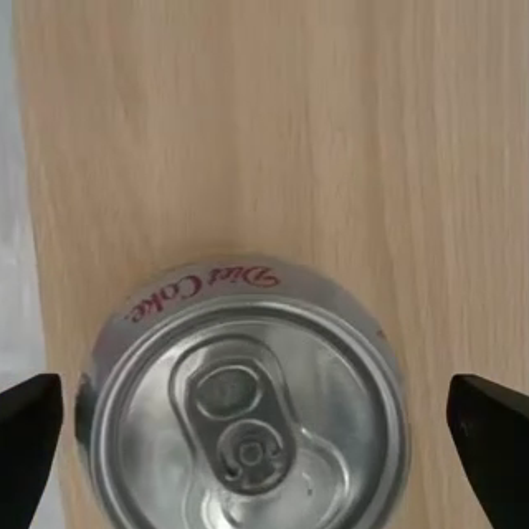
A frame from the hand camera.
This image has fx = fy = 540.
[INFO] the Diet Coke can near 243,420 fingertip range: 18 mm
